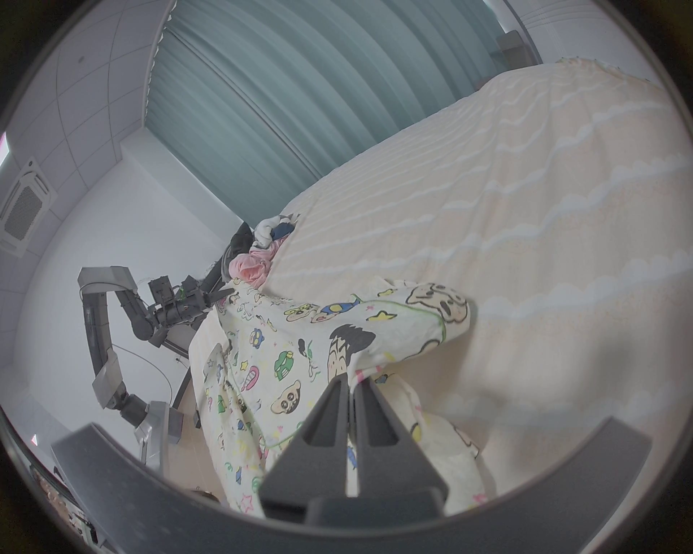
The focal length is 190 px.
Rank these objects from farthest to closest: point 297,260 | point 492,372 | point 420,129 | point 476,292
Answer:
1. point 420,129
2. point 297,260
3. point 476,292
4. point 492,372

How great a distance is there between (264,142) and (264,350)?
1857 millimetres

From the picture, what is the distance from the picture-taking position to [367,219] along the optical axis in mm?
374

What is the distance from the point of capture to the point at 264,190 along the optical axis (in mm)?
1908

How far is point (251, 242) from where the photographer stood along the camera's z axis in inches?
28.37

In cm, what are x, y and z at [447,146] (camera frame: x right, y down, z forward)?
(23.6, -30.4, 34.8)

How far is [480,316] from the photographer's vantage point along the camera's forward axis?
0.408 ft

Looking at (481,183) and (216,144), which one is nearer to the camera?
(481,183)

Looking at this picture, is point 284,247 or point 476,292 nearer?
point 476,292

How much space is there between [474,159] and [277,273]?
1.797 ft

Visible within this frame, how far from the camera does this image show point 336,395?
7.0cm

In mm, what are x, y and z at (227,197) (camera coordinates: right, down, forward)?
(-1628, -1095, 2187)

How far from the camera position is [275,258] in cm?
66.8

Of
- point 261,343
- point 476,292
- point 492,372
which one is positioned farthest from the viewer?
point 261,343

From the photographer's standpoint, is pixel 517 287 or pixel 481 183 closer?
pixel 517 287

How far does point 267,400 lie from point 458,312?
0.269 m

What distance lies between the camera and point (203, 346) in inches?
25.78

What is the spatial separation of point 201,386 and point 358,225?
2.129 feet

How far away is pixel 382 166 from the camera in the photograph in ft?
1.878

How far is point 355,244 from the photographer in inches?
13.51

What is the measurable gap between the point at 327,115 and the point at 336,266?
4.590 feet

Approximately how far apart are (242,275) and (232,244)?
8.99 inches

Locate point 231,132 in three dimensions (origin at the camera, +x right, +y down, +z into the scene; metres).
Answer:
(-1.135, -1.428, 1.366)
